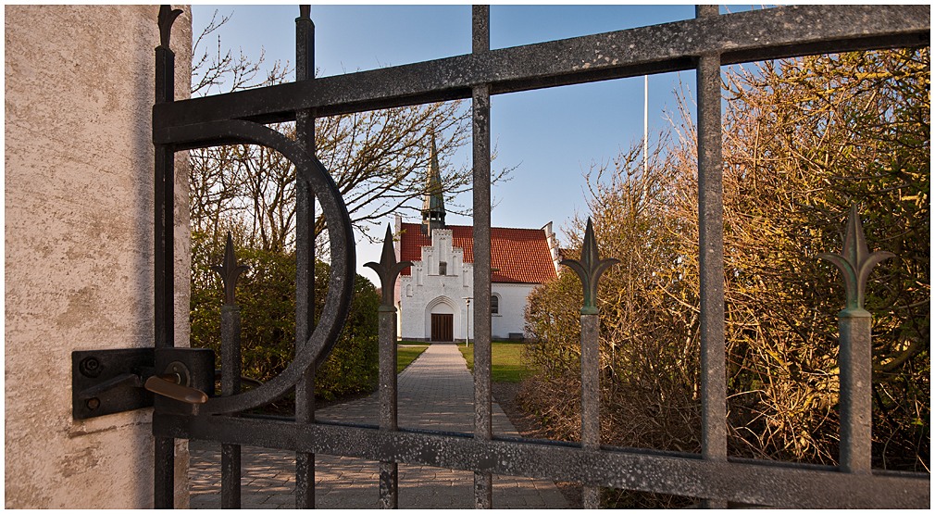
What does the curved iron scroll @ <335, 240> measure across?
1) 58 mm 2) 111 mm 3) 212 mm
3) 212 mm
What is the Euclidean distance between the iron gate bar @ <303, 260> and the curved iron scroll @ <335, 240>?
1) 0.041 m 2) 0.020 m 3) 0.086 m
1) 0.041 m
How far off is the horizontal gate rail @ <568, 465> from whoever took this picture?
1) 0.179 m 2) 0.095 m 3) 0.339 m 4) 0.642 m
4) 0.642 m
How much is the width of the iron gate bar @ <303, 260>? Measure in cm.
1.9 cm
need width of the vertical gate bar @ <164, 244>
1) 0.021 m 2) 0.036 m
1) 0.021 m
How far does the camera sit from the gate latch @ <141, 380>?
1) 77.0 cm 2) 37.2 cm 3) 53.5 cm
1) 77.0 cm
